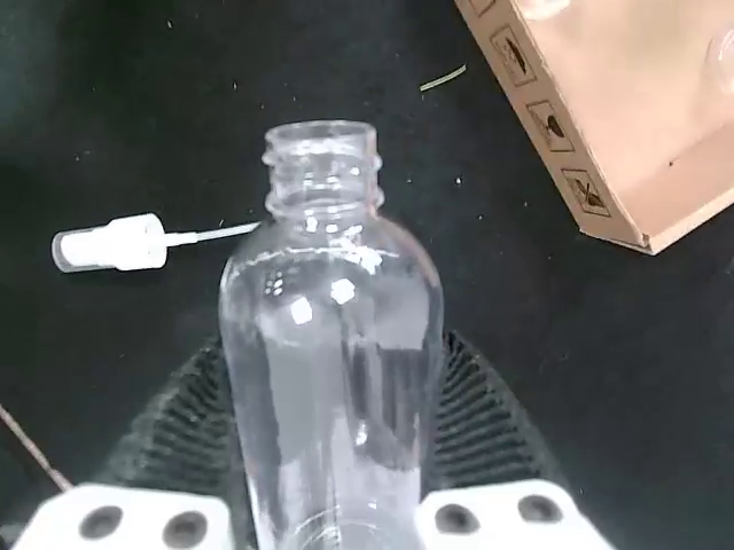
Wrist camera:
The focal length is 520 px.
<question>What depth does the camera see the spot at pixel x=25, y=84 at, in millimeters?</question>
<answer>About 218 mm.</answer>
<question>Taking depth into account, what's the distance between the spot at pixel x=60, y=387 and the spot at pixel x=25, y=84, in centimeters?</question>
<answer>Straight line: 13.5 cm.</answer>
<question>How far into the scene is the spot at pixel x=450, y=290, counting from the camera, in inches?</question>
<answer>Somewhere near 9.8 in.</answer>
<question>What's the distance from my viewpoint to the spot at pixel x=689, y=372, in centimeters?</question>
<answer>I'd say 27.0 cm.</answer>
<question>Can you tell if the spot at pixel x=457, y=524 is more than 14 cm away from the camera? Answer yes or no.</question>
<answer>No.</answer>
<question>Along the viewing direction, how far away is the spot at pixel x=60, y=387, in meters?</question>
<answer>0.244 m.</answer>
